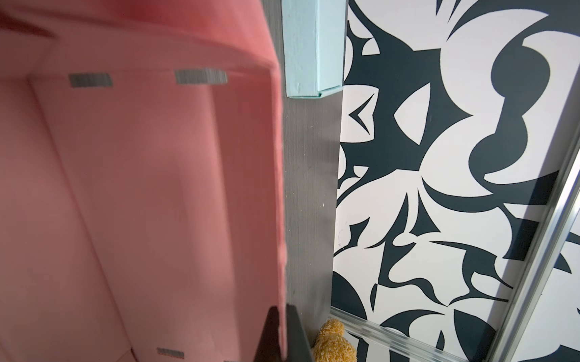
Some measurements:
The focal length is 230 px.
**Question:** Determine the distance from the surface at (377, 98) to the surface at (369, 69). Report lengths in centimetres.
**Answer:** 6.1 cm

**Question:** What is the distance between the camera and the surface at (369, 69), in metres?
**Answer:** 0.512 m

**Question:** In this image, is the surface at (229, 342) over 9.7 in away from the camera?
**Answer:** no

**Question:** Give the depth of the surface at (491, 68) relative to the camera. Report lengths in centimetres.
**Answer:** 43.5 cm

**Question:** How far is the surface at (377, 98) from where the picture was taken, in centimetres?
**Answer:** 52.3 cm

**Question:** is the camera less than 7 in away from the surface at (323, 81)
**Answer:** no

